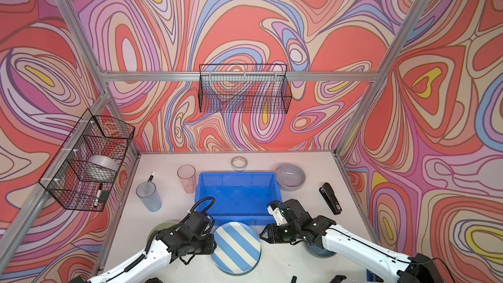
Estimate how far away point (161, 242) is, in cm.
55.3
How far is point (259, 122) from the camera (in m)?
1.147
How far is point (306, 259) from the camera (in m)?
0.852
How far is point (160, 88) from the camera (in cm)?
98.8
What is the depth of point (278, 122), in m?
1.153
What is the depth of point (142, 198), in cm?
89.4
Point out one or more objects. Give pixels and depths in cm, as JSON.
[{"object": "white tape roll", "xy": [102, 168], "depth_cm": 71.1}, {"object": "grey purple bowl", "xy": [292, 177], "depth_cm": 110.0}, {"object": "pink translucent cup", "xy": [186, 173], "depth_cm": 97.0}, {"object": "clear grey plastic cup", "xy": [146, 192], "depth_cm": 97.9}, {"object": "black stapler", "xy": [326, 191], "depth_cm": 101.1}]
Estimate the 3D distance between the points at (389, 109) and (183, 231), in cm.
94.8
